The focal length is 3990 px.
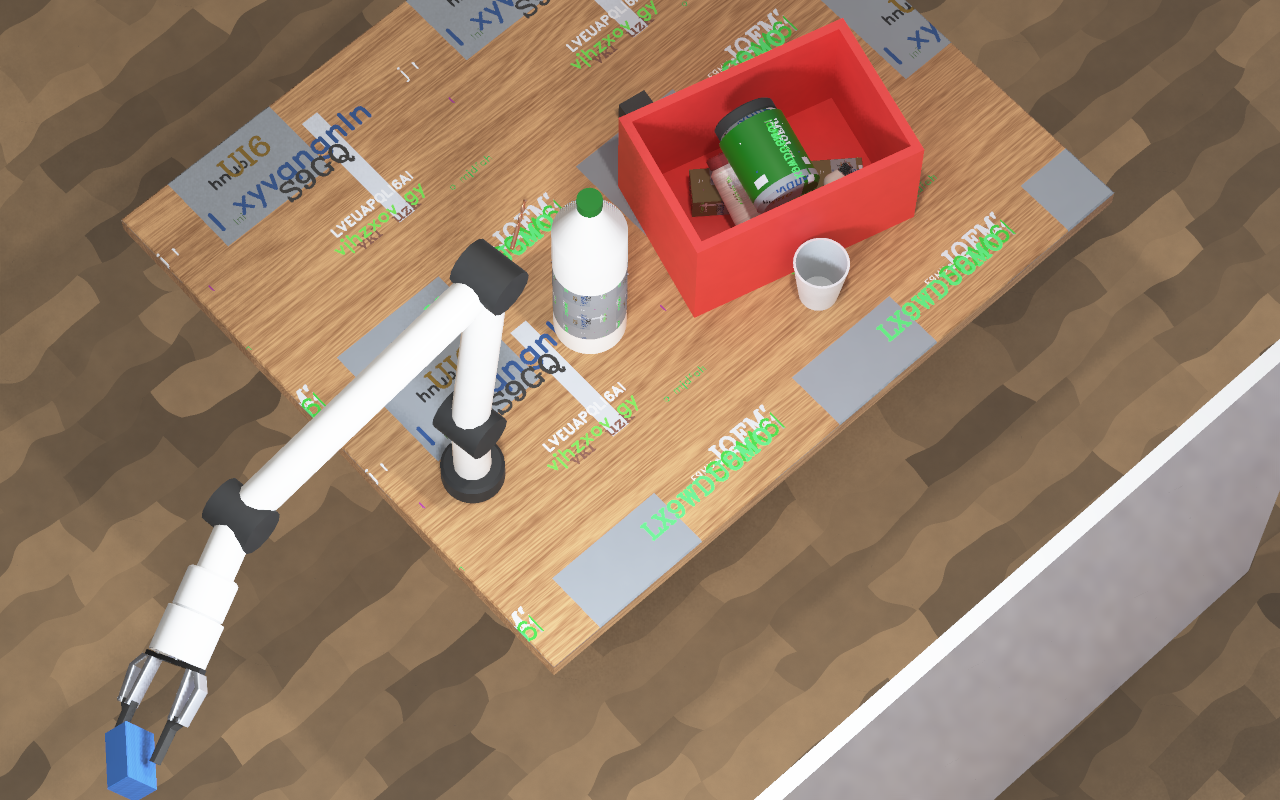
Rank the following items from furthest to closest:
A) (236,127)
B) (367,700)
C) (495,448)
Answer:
1. (236,127)
2. (367,700)
3. (495,448)

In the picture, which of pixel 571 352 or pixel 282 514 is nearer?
pixel 571 352

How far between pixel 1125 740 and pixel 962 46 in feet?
3.453

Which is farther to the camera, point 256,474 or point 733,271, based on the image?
point 733,271

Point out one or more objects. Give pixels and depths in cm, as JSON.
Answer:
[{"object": "bottle", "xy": [589, 273], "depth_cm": 455.0}, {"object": "cup", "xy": [820, 272], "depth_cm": 477.8}]

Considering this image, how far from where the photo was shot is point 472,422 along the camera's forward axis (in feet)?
14.759

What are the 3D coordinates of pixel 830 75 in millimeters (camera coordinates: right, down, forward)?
(231, -393, 4835)

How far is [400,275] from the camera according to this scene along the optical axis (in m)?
4.785

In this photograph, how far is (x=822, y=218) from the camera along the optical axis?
469.8 cm

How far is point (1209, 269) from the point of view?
548.3 centimetres

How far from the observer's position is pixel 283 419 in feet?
17.632

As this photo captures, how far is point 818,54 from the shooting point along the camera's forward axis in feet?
15.648

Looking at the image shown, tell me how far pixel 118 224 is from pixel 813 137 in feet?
3.695

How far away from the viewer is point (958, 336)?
17.836 feet

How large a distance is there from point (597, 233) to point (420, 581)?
35.98 inches

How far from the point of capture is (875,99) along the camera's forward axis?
4.724 metres

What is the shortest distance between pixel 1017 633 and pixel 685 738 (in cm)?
76.7

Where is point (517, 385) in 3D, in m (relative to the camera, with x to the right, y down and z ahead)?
(-0.145, -0.017, 4.725)
